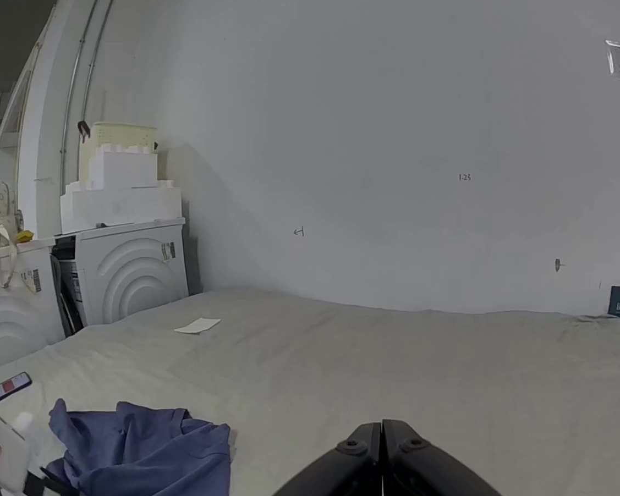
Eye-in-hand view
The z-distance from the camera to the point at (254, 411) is 48.6 centimetres.
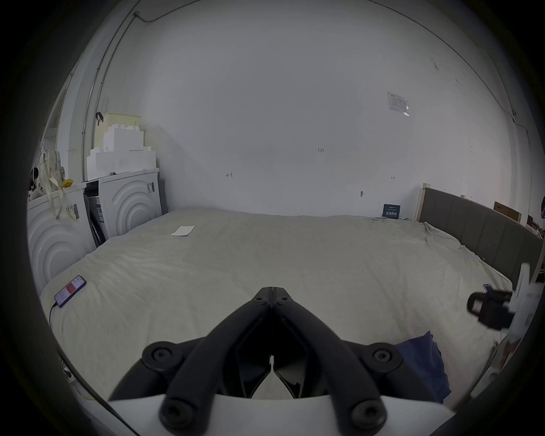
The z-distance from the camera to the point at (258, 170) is 108.7 centimetres.
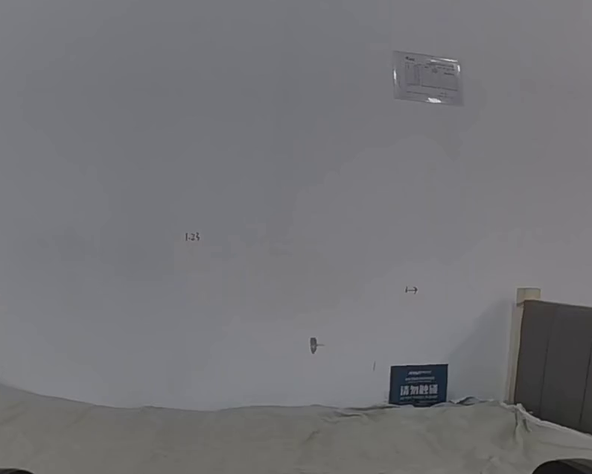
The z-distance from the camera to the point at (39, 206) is 109.2 centimetres.
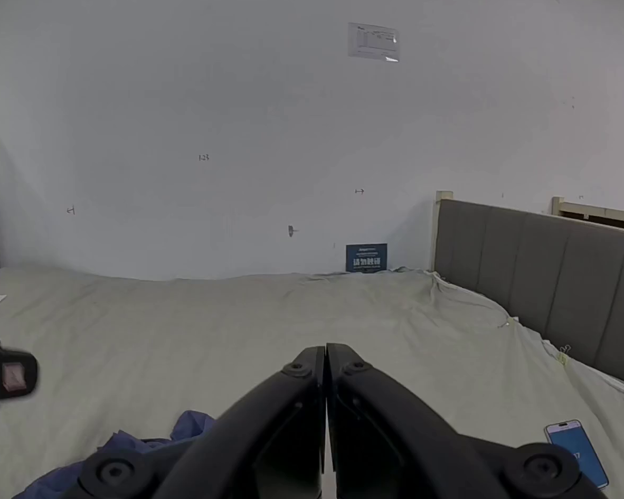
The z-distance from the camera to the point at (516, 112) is 114.0 centimetres.
